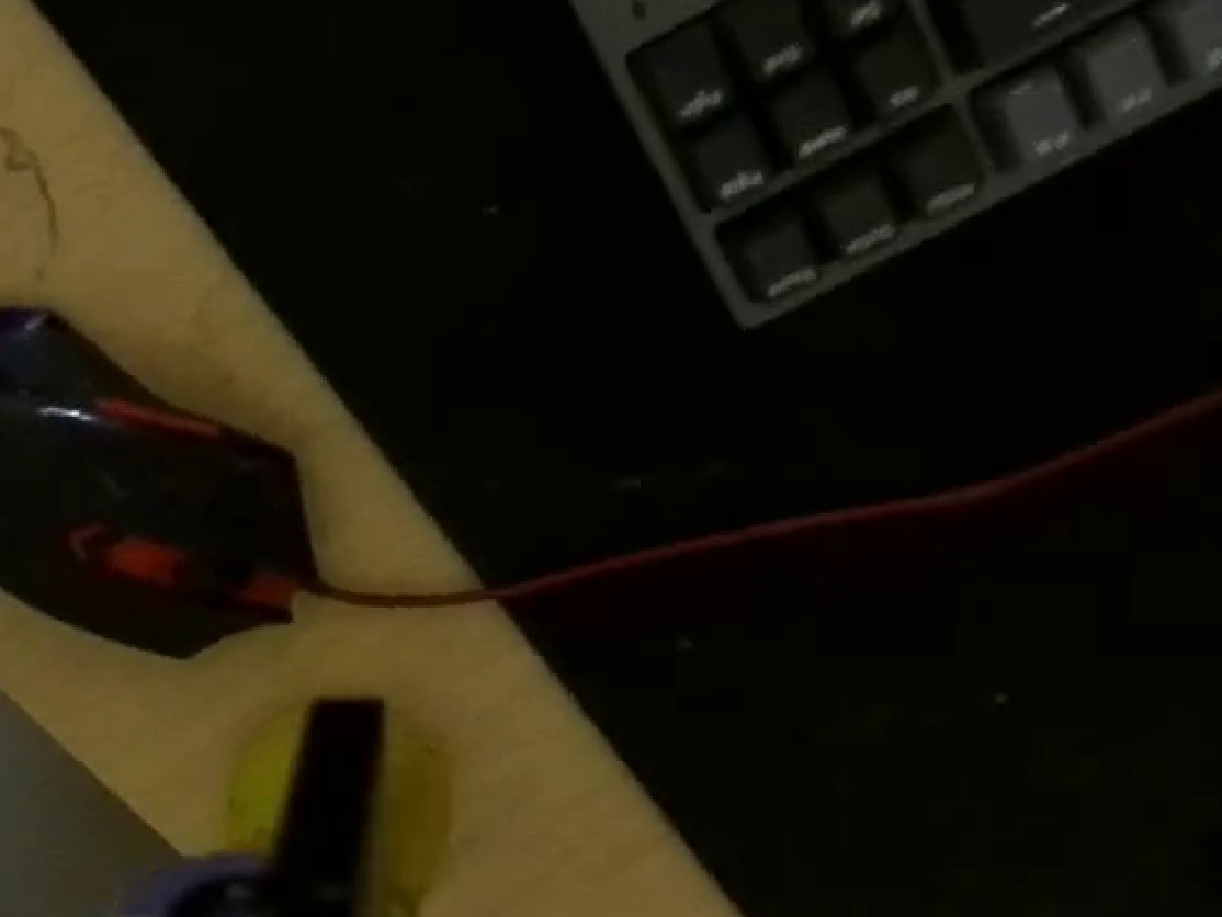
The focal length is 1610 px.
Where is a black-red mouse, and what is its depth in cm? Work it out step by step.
Pixel: (110, 505)
Edges: (16, 594), (141, 385)
Size in pixels = √((141 − 16)² + (594 − 385)²) = 244 px
Real size ≈ 5.9 cm
Depth = focal length × real size / size in pixels = 1610 × 5.9 / 244 = 38.9 cm
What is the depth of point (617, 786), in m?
0.467
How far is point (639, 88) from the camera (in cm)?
33.8
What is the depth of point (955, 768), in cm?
46.9
